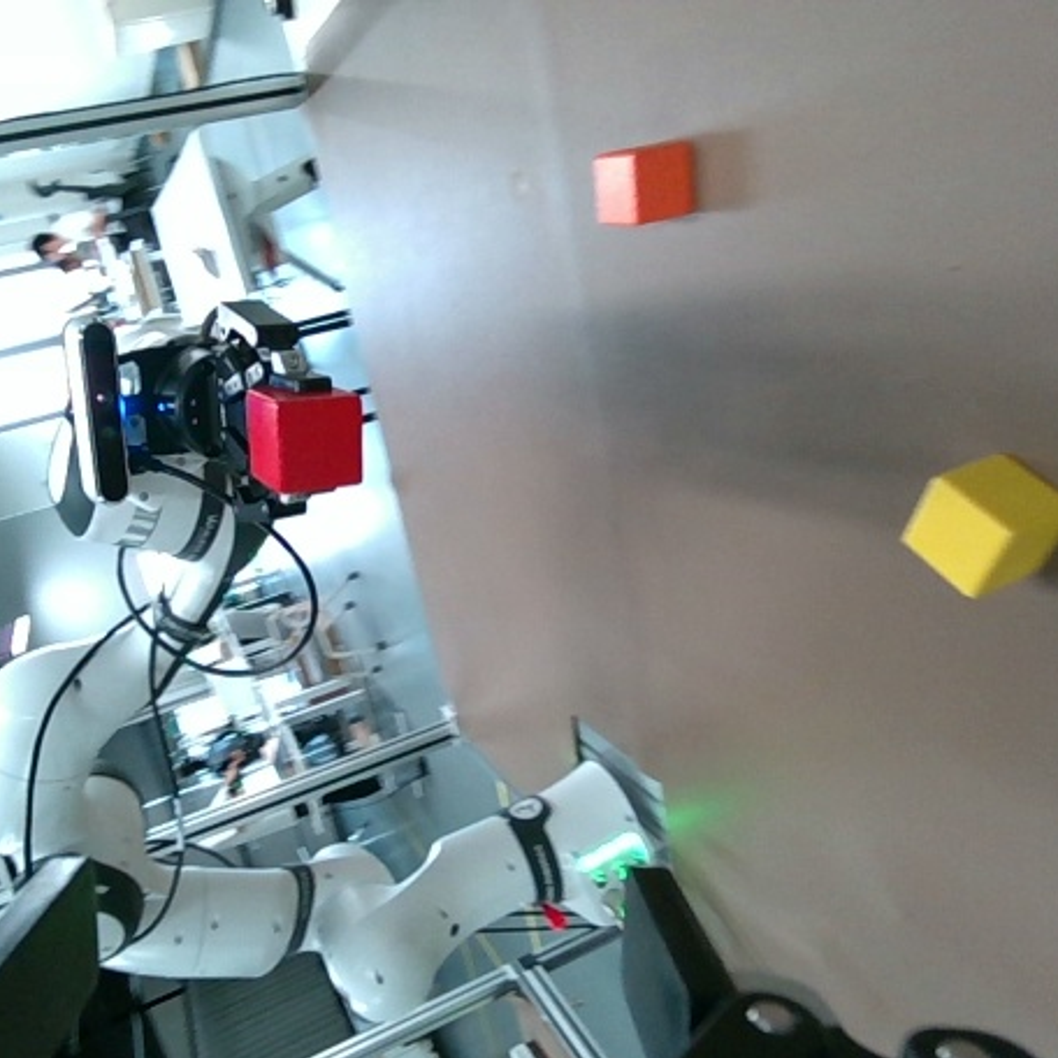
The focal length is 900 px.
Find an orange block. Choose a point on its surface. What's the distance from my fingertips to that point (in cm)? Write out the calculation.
Where the fingertips would meet: pixel (369, 887), depth ≈ 16.4 cm
Orange block: pixel (646, 184), depth ≈ 62.6 cm
Ahead = object depth - fingertip depth = 62.6 - 16.4 = 46.2 cm
Right of the fingertips ≈ 16.4 cm
Down from the fingertips ≈ -32.3 cm
Straight-line distance = √(ahead² + right² + down²) = √(46.2² + 16.4² + (-32.3)²) = 58.7 cm
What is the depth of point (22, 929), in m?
0.126
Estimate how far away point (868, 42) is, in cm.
47.7
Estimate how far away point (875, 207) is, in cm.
50.5
